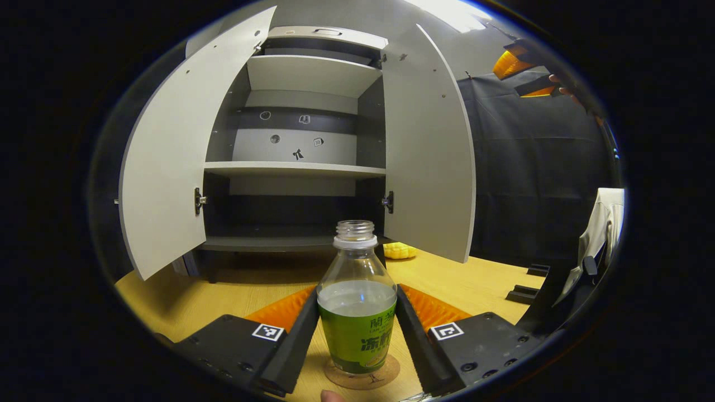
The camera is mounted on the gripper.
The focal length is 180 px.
Q1. I want to know how far the spot at pixel column 214, row 263 is from the camera. Roughly is fine.
A1. About 38 centimeters.

Q2. Need depth of the spot at pixel column 428, row 200 from the camera. Roughly is fine.
A2. About 32 centimeters.

Q3. Tell me how far it is between the spot at pixel column 498, row 220 and the spot at pixel column 217, row 164. Roughly is fine.
A3. About 134 centimeters.

Q4. Say which is more distant from the camera: the spot at pixel column 256, row 209 or the spot at pixel column 497, row 212.
A4. The spot at pixel column 497, row 212.

Q5. Report the point-to-point distance between the spot at pixel column 428, row 200 and the spot at pixel column 279, row 229. Roughly is fine.
A5. About 43 centimeters.

Q6. What's the distance to the spot at pixel column 217, row 164 from the camera position? Roughly is fine.
A6. About 30 centimeters.

Q7. If I'm looking through this camera, how far away is the spot at pixel column 498, row 220? Roughly is fine.
A7. About 86 centimeters.

Q8. In the actual world, the spot at pixel column 497, row 212 is how far from the spot at pixel column 214, row 263? Roughly is fine.
A8. About 141 centimeters.

